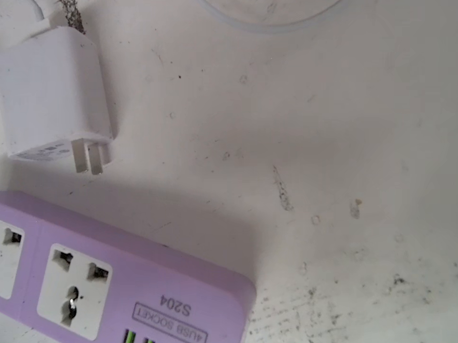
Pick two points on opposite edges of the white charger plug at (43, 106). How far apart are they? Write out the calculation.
True size ~ 5.2 cm
Edge pixels: (2, 114), (105, 95)
Size in pixels = sqrt((105 - 2)**2 + (114 - 95)**2) = 105 px
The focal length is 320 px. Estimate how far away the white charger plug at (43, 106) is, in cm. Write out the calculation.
Depth = focal length * true size / size in pixels = 320 * 5.2 / 105 = 15.8 cm
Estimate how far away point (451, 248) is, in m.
0.135
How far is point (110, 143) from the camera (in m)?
0.176
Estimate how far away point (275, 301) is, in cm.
15.3
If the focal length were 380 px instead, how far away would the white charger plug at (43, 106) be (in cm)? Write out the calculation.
Depth = focal length * true size / size in pixels = 380 * 5.2 / 105 = 18.8 cm
